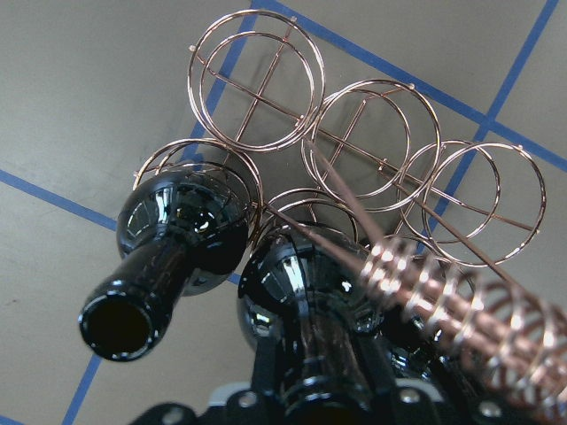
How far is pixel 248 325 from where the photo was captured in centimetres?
18.6

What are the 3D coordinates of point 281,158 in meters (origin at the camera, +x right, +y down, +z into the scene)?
(-0.007, -0.047, 0.376)

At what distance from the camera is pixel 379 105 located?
0.372 m

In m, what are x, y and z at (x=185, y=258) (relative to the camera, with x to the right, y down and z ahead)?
(-0.045, 0.021, 0.178)

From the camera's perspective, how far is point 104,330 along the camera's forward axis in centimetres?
13.4

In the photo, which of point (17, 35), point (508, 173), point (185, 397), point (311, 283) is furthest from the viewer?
point (185, 397)

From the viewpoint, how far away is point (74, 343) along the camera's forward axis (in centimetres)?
40.3

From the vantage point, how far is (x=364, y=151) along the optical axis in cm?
37.7

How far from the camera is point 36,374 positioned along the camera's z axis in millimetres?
407

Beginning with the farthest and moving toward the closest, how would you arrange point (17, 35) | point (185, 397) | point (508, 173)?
1. point (185, 397)
2. point (508, 173)
3. point (17, 35)

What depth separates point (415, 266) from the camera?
6.79 inches

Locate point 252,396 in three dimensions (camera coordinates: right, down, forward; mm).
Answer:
(-10, 51, 113)

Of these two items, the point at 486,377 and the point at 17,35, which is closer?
the point at 486,377

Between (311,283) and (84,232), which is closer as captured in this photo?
(311,283)

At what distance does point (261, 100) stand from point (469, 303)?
25.6cm

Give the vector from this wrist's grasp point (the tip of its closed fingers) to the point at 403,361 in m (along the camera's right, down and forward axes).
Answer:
(0.055, 0.027, 0.074)

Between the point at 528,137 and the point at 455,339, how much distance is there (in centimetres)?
28.3

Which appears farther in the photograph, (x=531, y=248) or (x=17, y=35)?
(x=531, y=248)

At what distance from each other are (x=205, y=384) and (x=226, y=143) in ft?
0.830

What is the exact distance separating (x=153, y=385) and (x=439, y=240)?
0.321 meters

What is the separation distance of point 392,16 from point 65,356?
17.59 inches

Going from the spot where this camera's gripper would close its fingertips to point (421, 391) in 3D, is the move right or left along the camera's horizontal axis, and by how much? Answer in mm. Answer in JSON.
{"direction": "right", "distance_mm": 26}

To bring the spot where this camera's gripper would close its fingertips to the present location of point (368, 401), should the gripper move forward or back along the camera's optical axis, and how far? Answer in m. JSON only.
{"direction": "back", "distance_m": 0.047}

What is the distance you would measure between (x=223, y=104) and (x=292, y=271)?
0.228m

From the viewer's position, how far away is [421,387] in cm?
11.8

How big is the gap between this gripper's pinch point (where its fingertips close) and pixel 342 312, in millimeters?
23

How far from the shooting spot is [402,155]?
0.382 m
